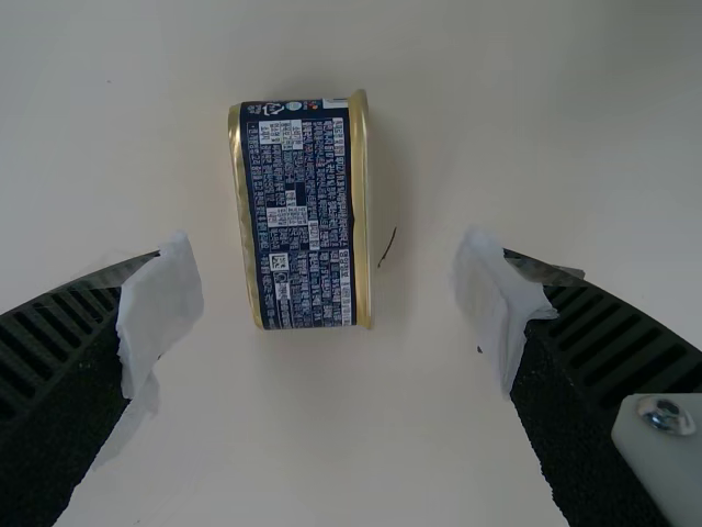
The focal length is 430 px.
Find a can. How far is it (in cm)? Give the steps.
Position in the image: (298, 150)
Edges: (298, 100), (301, 326)
Span in the image = sqrt((301 - 298)^2 + (326 - 100)^2) = 226 px
Physical span: about 9.0 cm
Distance = focal length * physical span / span in the image = 430 * 9.0 / 226 = 17.1 cm
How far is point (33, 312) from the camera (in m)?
0.08
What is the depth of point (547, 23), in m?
0.20
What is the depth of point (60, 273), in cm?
20.9
